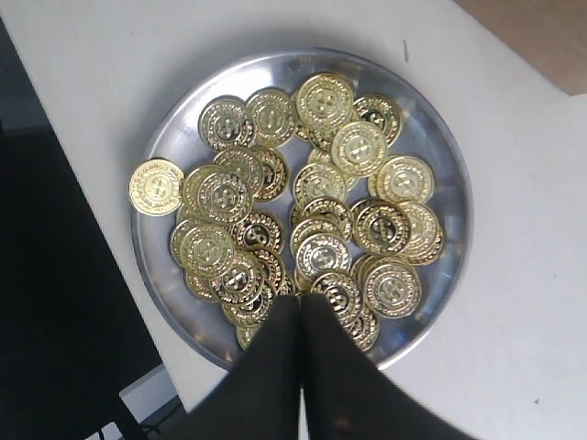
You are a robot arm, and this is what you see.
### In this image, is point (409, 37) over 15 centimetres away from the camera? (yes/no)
Yes.

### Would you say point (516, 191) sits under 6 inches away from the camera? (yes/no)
No.

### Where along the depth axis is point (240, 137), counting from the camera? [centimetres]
28.3

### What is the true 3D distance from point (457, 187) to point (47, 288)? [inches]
13.8

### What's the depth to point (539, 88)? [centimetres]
28.3

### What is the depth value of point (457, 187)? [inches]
10.9

